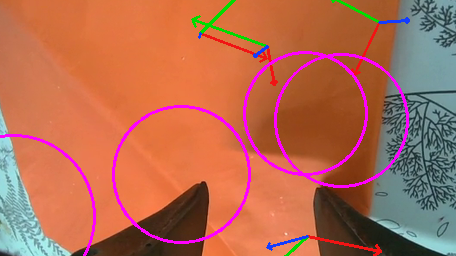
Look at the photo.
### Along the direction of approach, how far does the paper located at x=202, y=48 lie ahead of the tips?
5.1 cm

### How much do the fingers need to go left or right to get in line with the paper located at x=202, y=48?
2.6 cm to the left

